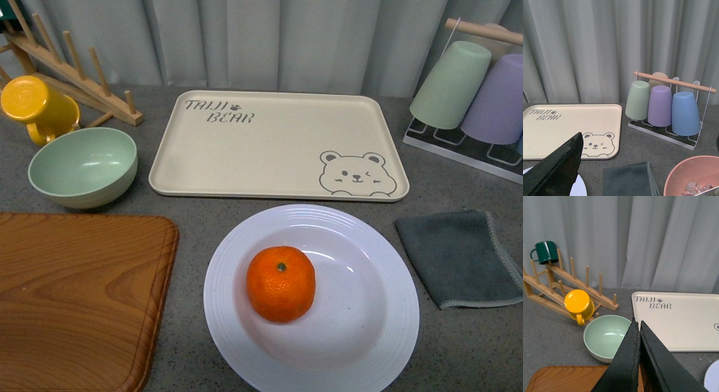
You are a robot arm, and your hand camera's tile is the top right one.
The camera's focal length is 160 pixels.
how far left-right is the pink bowl at 695,177 relative to the hand
Answer:
12.2cm to the right.
So is the plate at 580,187 left of the fingers, or right of them?
Answer:
Left.
How much further along its pointing direction must the tool tip go to reach the level of the plate at 580,187?
Answer:
12.9cm.
Does the grey cloth at 627,179 lie left or right of the jaws?
Answer:
Left.
